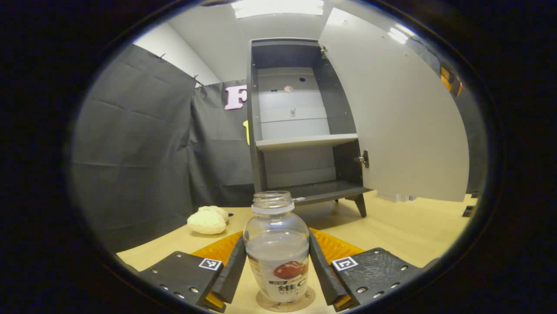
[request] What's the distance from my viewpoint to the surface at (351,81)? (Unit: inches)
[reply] 6.0 in
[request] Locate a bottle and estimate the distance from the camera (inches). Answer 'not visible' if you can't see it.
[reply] (276,246), 3.2 in
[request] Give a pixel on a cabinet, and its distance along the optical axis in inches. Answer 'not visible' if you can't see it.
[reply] (300,127), 11.0 in
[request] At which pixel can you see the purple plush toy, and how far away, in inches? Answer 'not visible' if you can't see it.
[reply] not visible
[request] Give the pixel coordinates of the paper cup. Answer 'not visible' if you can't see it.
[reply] not visible
